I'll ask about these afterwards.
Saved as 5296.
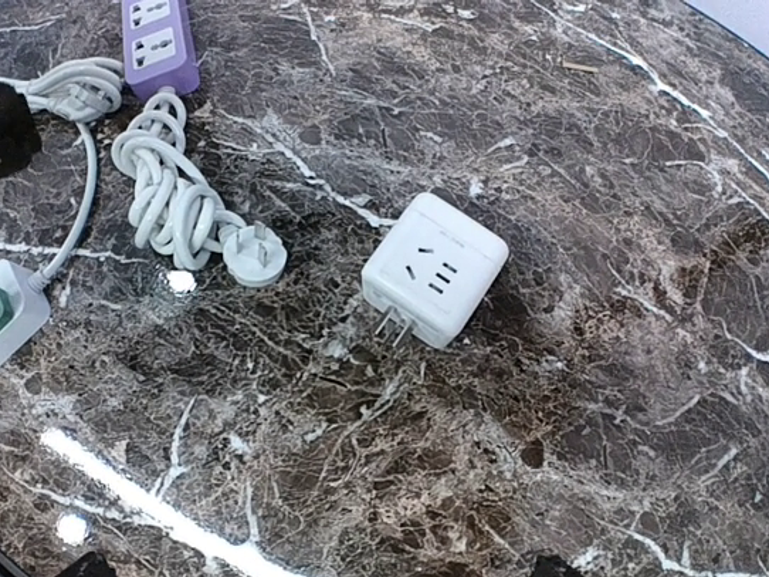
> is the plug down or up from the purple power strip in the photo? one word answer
down
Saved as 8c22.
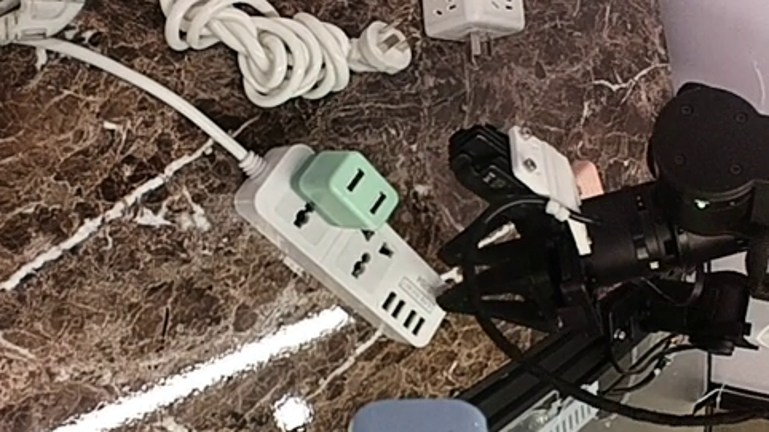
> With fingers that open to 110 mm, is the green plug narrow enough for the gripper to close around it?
yes
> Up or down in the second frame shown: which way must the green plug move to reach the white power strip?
down
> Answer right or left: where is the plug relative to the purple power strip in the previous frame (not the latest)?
right
